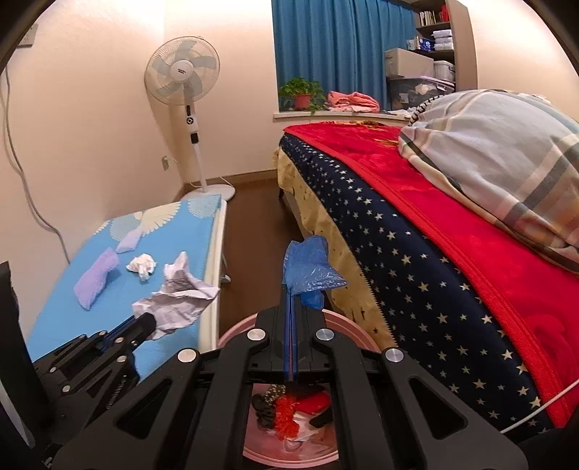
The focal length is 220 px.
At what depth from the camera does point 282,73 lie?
170.3 cm

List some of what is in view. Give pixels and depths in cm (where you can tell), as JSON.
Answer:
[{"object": "standing fan", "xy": [182, 69], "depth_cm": 82.0}, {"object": "tissue wad", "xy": [142, 266], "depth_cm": 34.9}, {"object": "plaid pillow", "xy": [507, 159]}, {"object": "pink bin", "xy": [347, 325], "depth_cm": 31.3}, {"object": "scrunched blue plastic bag", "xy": [311, 271], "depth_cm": 13.2}]

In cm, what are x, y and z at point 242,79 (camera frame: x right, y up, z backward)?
(-31.7, 107.5, -120.7)

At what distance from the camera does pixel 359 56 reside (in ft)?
5.436

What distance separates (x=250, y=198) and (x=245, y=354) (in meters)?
1.442

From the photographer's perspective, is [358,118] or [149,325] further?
[358,118]

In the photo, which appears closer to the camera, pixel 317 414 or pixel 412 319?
pixel 412 319

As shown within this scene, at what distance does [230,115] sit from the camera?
133.5cm

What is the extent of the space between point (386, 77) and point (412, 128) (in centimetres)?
216.0

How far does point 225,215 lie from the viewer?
1.841 feet

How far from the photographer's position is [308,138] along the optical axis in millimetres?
690

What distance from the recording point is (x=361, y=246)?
0.328 m

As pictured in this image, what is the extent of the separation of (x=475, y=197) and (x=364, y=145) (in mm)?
371

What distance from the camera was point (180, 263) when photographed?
196 millimetres

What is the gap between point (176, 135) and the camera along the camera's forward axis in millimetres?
1317

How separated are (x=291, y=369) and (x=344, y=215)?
1.086 feet

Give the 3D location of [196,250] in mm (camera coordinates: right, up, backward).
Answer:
(-183, -25, -412)

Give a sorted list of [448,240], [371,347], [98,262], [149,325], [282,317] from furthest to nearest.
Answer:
[98,262], [371,347], [448,240], [149,325], [282,317]
